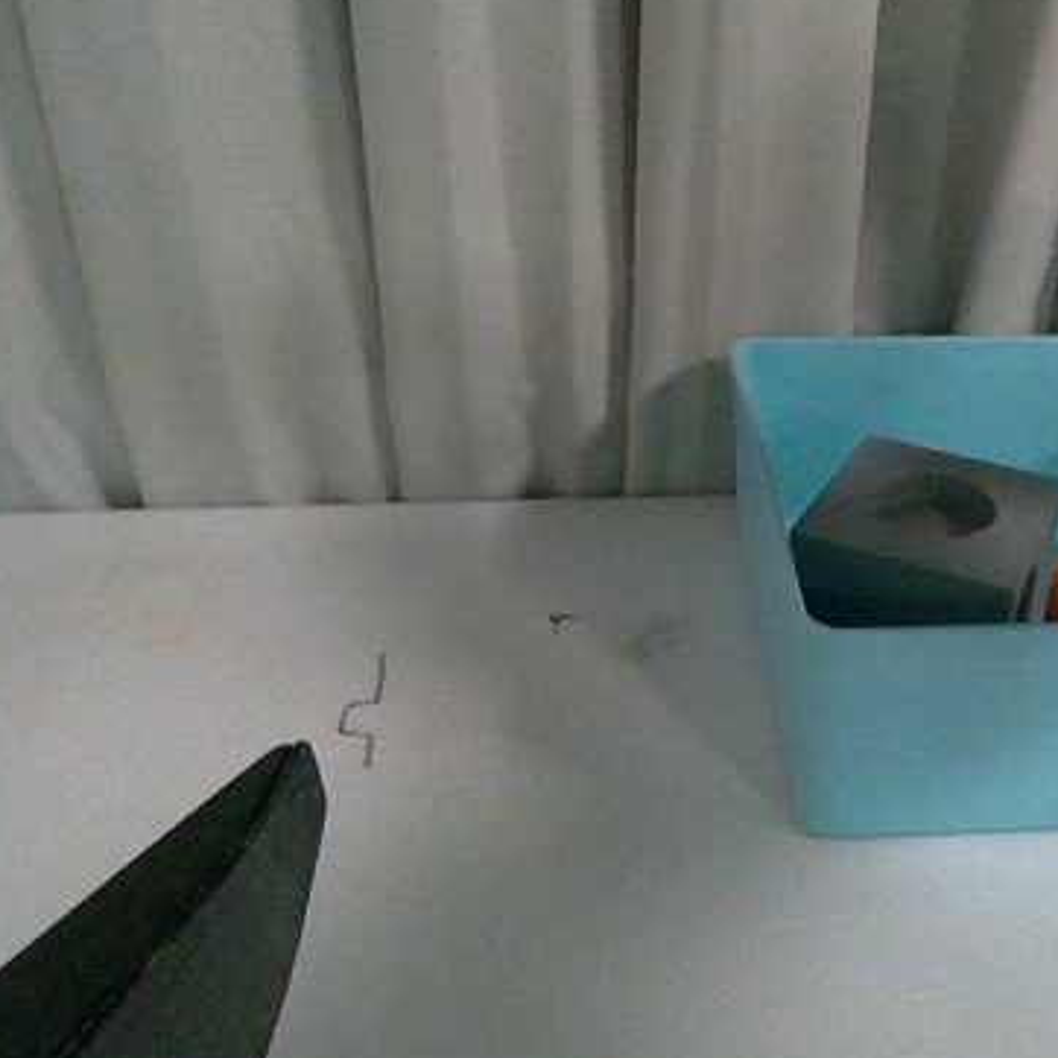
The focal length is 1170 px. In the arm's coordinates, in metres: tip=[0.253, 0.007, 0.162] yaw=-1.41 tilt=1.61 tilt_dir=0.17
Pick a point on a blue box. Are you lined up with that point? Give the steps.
Blue box: pixel (922, 729)
Where the gripper would land if it went straight down: below the picture
Error right in the picture ≈ 0.084 m
Error up in the picture ≈ 0.237 m
Picture right, in the arm's axes = (cos(yaw), sin(yaw)) = (cos(-1.41), sin(-1.41)) = (0.160, -0.987)
Picture up, in the arm's axes = (-sin(yaw), cos(yaw)) = (0.987, 0.160)
Move = error right × picture right + error up × picture up = 0.084 × (0.160, -0.987) + 0.237 × (0.987, 0.160) = (0.247, -0.045) m
Target = tip + move = (0.253, 0.007) + (0.247, -0.045) = (0.500, -0.038) m
Length of the move = √(0.247² + (-0.045)²) = 0.251 m
Lined up (within 0.02 m)? 0.251 ≥ 0.02, so no
